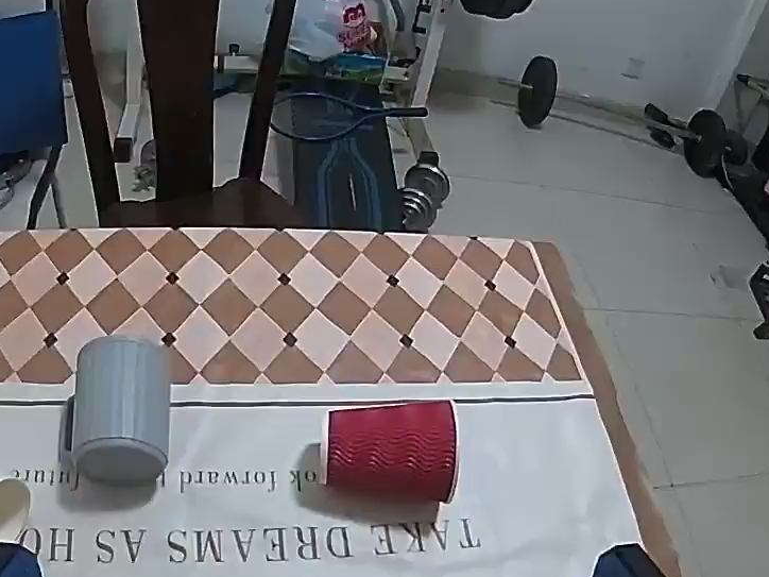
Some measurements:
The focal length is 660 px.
To line the red ribbed paper cup up horizontally with the grey ribbed mug in the image, which way should it not slide, left or right? Right.
If this photo were rotated a quarter turn clockwise, would the red ribbed paper cup end up below or above the grey ribbed mug? Below.
